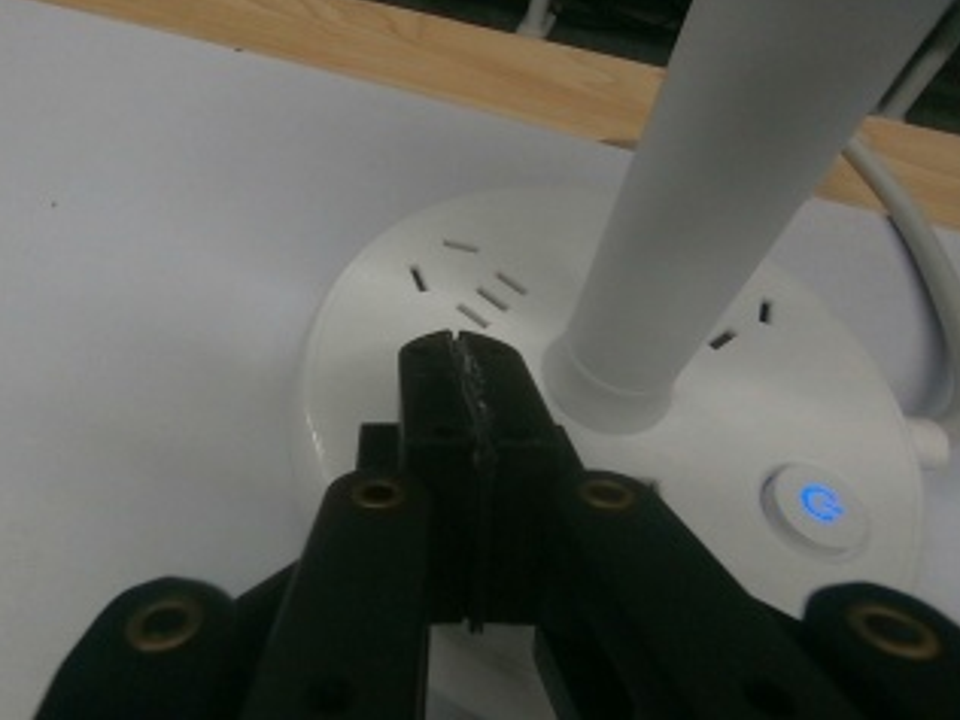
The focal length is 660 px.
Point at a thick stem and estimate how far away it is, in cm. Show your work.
Location: (745, 174)
Opposite edges: (649, 124), (788, 222)
Span in pixels = sqrt((788 - 649)^2 + (222 - 124)^2) = 170 px
Actual span: about 2.1 cm
Distance from the camera = focal length * actual span / span in pixels = 660 * 2.1 / 170 = 8.2 cm
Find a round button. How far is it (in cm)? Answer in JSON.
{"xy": [818, 505], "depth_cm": 11.0}
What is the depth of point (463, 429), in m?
0.079
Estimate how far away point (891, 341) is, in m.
0.176
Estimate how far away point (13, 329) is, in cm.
16.1
